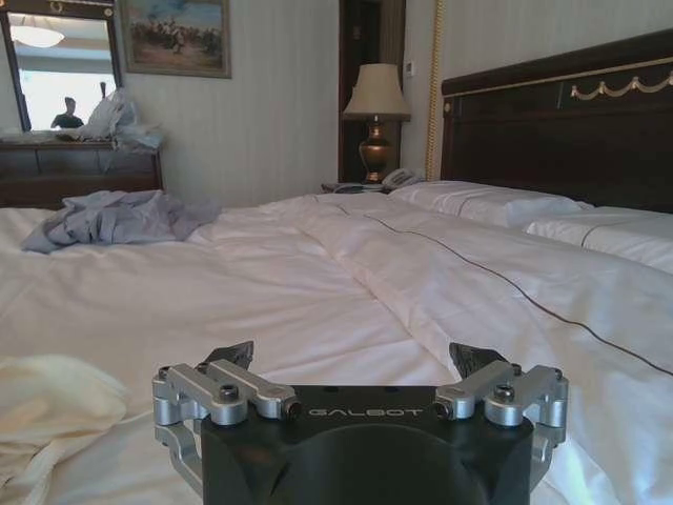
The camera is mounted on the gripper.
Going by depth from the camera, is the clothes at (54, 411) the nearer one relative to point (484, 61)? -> yes
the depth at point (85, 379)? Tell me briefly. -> Looks like 16 inches.
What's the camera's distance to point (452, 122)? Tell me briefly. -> Somewhere near 85 inches.
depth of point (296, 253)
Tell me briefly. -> Somewhere near 40 inches.
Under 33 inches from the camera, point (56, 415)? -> yes
